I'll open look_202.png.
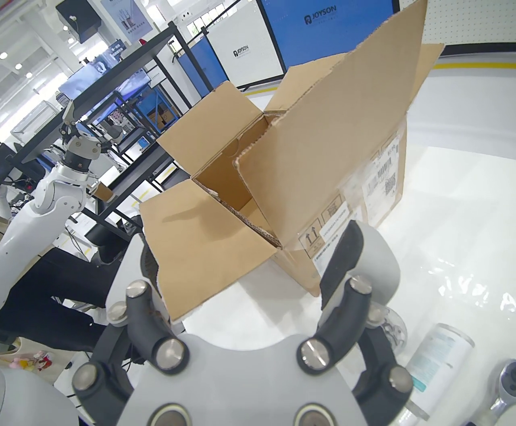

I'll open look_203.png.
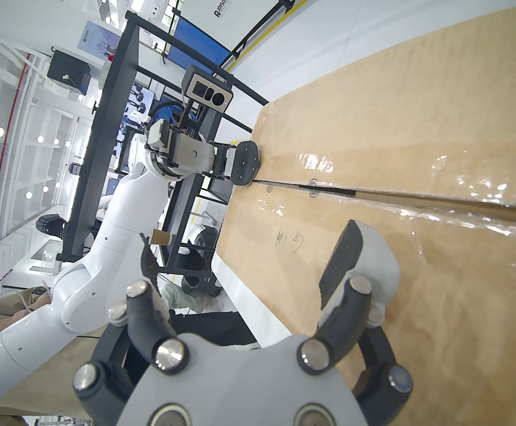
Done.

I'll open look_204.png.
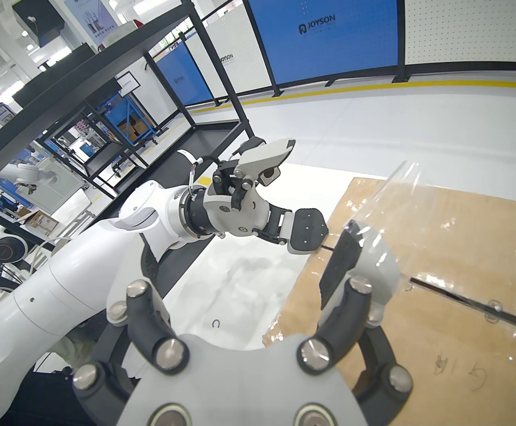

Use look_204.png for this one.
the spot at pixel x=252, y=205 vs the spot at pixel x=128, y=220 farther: The spot at pixel x=128, y=220.
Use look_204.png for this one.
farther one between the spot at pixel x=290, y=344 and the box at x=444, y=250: The box at x=444, y=250.
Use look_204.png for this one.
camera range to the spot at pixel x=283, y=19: 71.4 inches.
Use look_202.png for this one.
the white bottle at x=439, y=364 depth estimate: 7.2 inches.
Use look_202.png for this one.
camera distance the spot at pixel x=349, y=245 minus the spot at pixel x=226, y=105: -14.4 inches.
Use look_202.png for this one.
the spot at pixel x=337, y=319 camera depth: 2.6 inches.
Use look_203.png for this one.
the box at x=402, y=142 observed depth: 5.0 inches.
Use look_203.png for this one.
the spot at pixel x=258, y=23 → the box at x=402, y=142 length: 120.7 inches.
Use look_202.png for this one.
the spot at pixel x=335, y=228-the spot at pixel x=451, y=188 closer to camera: The spot at pixel x=335, y=228.
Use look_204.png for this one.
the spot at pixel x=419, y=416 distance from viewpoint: 4.8 inches.
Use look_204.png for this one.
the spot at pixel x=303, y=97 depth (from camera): 90.7 inches.
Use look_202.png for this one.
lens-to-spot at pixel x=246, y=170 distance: 4.8 inches.
